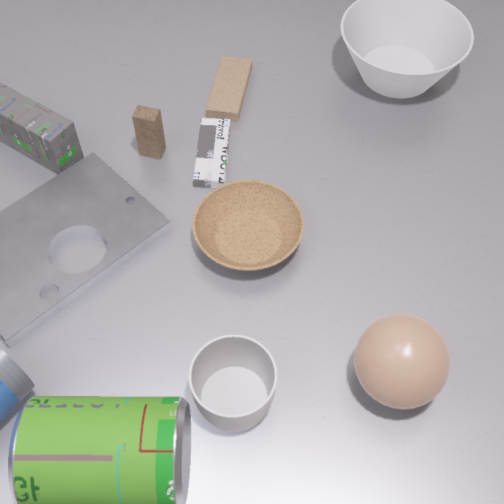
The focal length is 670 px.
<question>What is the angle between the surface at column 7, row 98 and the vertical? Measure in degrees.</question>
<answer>90</answer>
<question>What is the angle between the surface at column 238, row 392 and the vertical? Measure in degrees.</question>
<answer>90</answer>
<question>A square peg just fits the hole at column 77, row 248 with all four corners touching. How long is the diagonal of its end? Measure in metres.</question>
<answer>0.05</answer>
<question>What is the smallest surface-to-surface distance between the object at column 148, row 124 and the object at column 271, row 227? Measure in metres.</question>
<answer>0.08</answer>
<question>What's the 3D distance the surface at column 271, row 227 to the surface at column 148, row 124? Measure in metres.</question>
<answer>0.15</answer>
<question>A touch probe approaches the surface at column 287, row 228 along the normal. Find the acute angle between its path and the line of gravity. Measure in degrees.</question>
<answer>46</answer>
